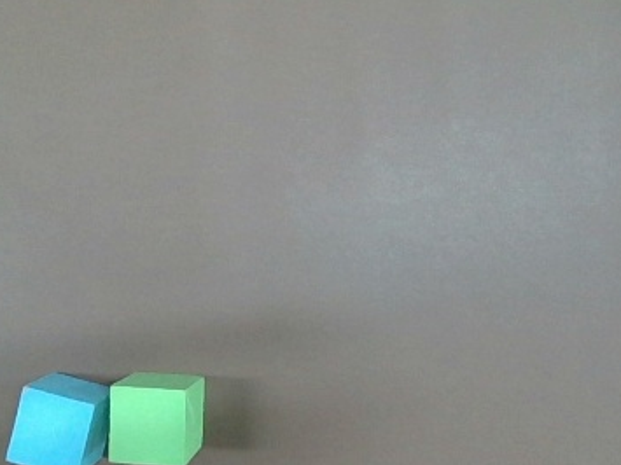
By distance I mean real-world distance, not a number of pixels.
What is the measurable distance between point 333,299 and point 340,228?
6.0cm

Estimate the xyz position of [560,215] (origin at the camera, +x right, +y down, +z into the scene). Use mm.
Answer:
(206, -13, 558)

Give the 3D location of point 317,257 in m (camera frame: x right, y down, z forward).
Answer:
(0.006, 0.022, 0.566)

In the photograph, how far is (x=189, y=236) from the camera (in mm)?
571

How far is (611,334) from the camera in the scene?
553 millimetres

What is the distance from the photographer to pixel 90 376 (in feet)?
1.874

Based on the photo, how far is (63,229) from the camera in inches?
22.70

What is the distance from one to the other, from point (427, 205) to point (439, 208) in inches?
0.41

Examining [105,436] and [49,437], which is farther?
[105,436]

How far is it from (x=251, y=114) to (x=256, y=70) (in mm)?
36

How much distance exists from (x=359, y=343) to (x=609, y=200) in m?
0.237

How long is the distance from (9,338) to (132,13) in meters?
0.294

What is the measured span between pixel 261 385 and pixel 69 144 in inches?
10.26

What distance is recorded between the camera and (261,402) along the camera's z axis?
1.851ft

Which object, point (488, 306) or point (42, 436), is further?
point (488, 306)

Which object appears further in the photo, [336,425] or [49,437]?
[336,425]

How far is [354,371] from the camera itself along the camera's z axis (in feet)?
1.842

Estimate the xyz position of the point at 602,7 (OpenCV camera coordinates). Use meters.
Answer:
(0.238, -0.182, 0.562)

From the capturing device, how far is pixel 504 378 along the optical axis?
1.822ft

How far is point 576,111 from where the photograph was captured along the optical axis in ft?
1.837

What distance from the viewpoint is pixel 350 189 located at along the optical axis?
0.567 m
